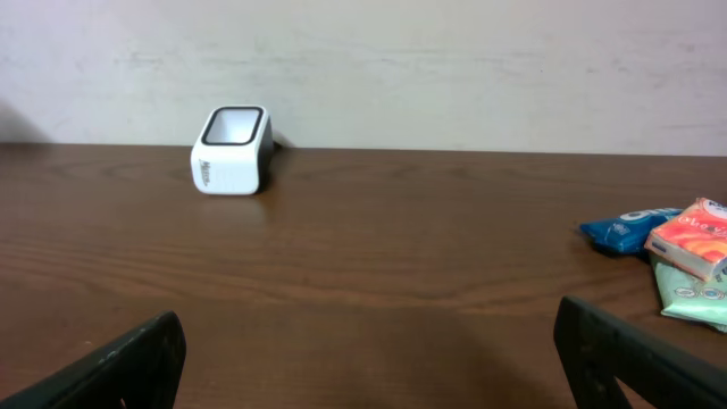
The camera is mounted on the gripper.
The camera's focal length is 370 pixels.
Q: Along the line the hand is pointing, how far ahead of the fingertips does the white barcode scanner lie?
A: 37.3 cm
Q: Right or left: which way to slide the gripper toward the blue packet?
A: Right
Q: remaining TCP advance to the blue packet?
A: 24.3 cm
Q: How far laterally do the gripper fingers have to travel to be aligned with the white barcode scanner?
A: Left by 16.1 cm
